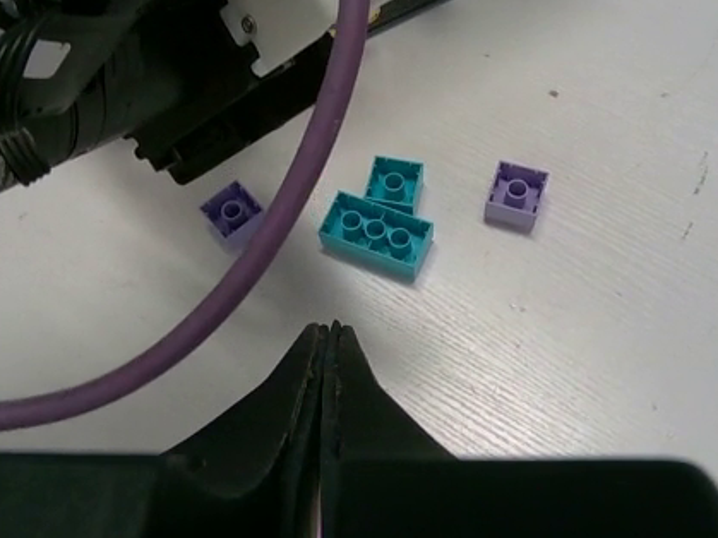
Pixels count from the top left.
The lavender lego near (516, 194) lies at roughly 42.4 cm from the camera.
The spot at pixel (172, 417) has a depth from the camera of 39.9 cm.
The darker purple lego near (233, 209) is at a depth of 43.3 cm.
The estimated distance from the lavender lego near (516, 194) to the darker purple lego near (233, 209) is 18.1 cm.
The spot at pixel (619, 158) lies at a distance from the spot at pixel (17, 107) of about 38.1 cm.
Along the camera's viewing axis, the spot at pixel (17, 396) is 41.4 cm out.
